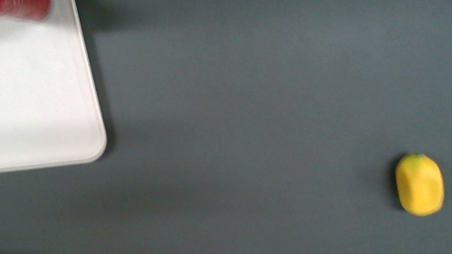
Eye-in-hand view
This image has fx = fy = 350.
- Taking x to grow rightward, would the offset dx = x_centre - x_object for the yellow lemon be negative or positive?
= negative
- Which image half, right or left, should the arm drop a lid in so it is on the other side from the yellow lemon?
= left
